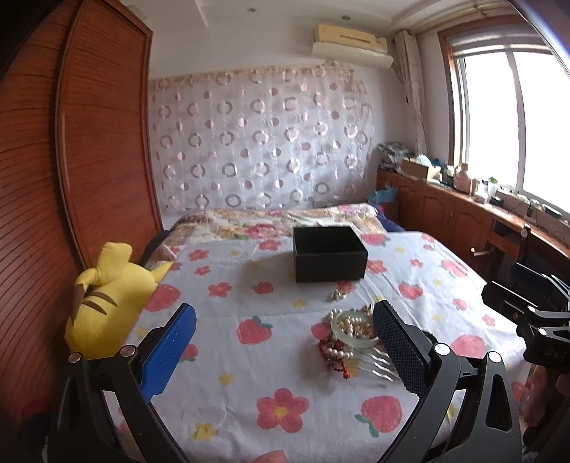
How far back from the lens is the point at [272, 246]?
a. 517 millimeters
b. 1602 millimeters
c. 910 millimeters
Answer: a.
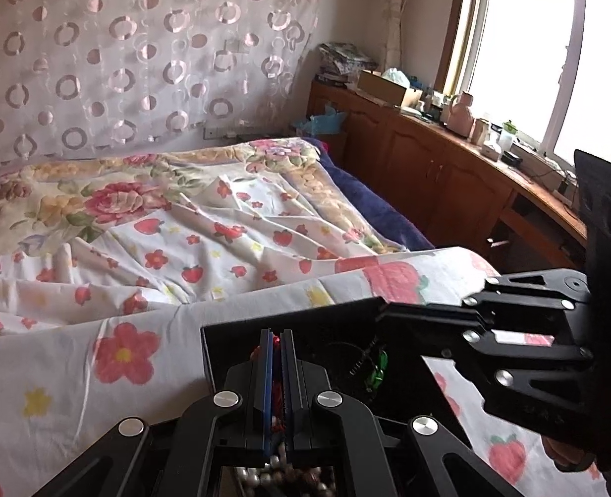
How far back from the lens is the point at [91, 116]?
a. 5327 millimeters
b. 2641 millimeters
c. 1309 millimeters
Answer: c.
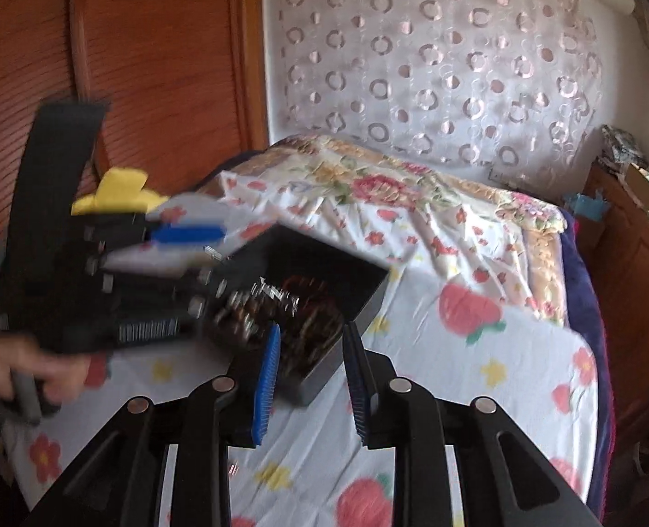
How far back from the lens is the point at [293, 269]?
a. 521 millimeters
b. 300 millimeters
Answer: b.
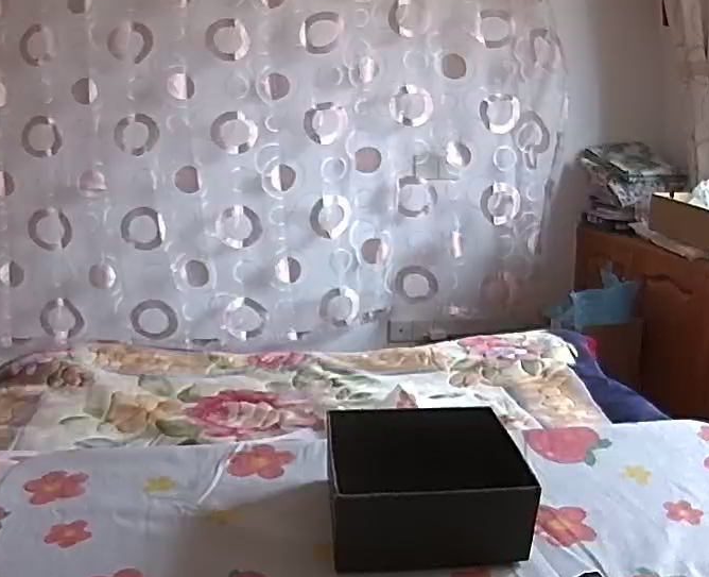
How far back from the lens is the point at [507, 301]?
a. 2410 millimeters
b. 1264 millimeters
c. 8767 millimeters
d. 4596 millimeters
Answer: a.
